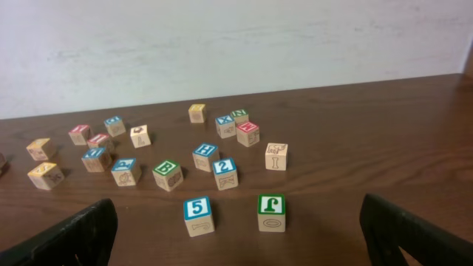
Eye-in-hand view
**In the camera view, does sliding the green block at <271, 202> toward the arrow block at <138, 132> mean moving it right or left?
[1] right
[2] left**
2

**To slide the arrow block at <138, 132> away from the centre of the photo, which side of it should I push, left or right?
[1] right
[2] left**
1

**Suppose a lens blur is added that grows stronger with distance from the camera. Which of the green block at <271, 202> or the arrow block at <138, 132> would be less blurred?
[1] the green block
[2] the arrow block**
1

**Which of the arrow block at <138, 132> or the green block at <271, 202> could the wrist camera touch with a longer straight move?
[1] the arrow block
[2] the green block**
1

